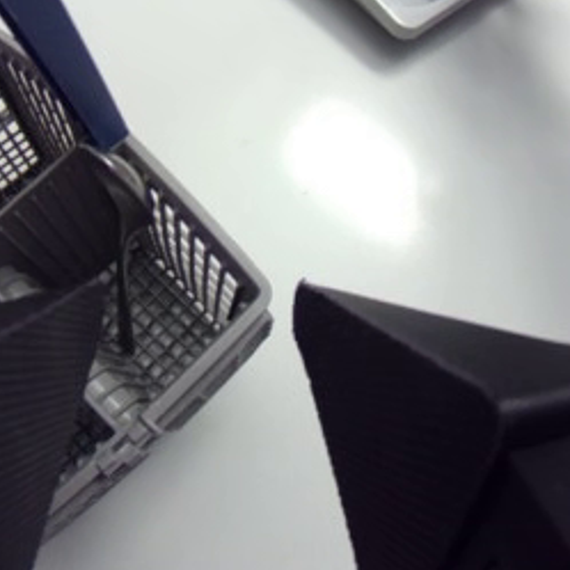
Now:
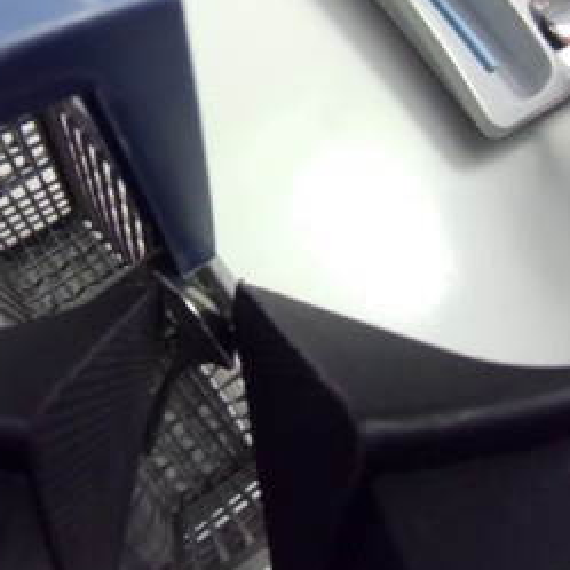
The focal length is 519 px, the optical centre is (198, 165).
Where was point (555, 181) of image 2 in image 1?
[480, 70]
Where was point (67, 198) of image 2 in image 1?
[32, 146]
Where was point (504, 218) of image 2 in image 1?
[433, 108]
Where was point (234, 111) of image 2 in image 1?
[174, 57]
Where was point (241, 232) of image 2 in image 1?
[194, 154]
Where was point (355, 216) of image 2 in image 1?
[293, 125]
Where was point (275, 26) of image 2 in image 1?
out of view
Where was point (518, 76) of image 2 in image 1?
out of view
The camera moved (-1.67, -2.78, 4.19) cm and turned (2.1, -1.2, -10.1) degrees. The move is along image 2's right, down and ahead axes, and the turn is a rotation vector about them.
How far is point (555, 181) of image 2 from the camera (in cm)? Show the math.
Same point in image 1: (480, 70)
Lens distortion: too large to triangulate
Depth by eye ≈ 26.9 cm
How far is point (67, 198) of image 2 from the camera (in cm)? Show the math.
Same point in image 1: (32, 146)
Lens distortion: small
Without the rotation = (32, 146) rotated by (-2.1, 1.2, 10.1) degrees = (48, 137)
Shift in y = 137 - 198 = -61 px
Pixels from centre = 137 - 165 = -28 px
Depth = (focal length * move down - pixels from centre * move ahead) / shift = (519 * (-2.78) - (-28) * 4.19) / (-61) = (-1442.82 - (-117.32)) / (-61) = -1325.5 / (-61) = 21.7 cm
